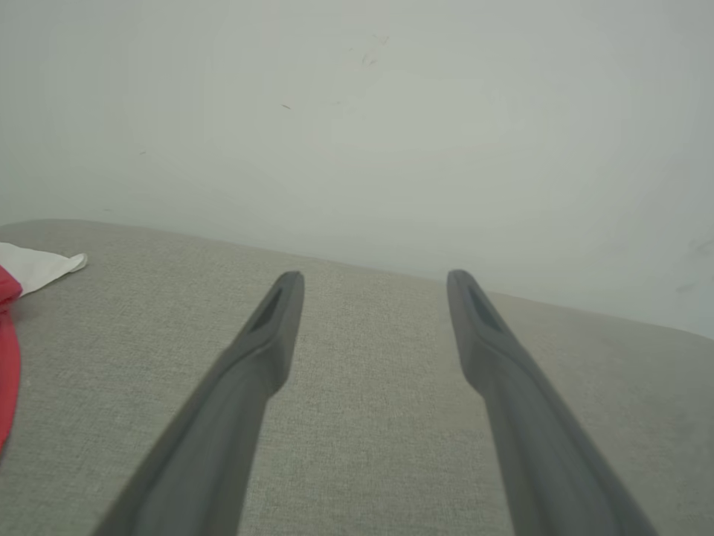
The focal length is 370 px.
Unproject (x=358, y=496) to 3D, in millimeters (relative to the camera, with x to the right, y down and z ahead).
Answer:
(1, 137, 220)

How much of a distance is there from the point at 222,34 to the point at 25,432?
0.511 meters

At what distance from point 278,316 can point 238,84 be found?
55.0 cm

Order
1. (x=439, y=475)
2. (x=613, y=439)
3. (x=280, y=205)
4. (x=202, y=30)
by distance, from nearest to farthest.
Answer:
(x=439, y=475) < (x=613, y=439) < (x=202, y=30) < (x=280, y=205)

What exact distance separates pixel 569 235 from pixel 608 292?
175 millimetres

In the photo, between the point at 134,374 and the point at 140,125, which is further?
the point at 140,125

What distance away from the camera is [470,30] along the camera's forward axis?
500 mm

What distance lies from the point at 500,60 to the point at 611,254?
1.406ft

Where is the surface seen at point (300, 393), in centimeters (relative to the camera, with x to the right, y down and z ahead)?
(-4.2, 9.3, 27.6)

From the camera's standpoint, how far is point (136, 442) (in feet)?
0.736

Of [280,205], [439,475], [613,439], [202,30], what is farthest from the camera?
[280,205]

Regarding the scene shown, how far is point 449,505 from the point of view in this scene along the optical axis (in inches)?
8.85

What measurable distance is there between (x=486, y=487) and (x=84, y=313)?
1.090 ft

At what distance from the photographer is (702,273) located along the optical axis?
68.6 cm

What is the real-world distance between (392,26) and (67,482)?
58.4 centimetres

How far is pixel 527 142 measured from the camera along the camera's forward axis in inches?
22.46

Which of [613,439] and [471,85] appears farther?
[471,85]

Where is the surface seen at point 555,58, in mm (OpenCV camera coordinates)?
(301, -320, 513)

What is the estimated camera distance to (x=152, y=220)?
2.071ft

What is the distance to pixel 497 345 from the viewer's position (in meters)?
0.074

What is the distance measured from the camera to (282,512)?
0.206 m

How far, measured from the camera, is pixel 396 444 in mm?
253

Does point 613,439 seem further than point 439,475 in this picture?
Yes
